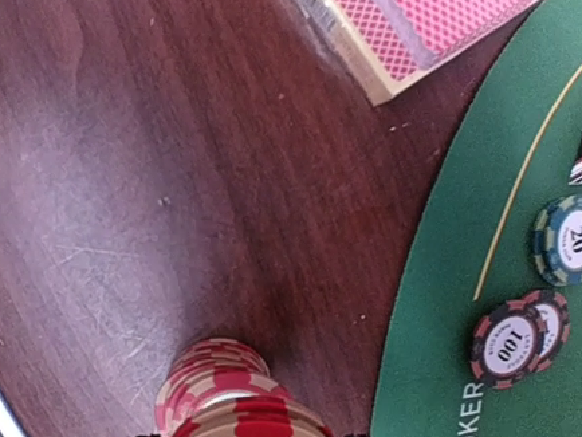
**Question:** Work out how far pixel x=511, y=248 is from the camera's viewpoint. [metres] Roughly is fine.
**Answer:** 0.18

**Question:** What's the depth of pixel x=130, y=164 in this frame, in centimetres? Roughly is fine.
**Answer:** 16

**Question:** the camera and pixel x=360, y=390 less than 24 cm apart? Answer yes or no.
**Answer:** yes

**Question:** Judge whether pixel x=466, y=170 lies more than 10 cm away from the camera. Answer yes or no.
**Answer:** yes

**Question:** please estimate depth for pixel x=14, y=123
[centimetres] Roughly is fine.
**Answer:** 15

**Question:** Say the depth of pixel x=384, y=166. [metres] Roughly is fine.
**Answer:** 0.17

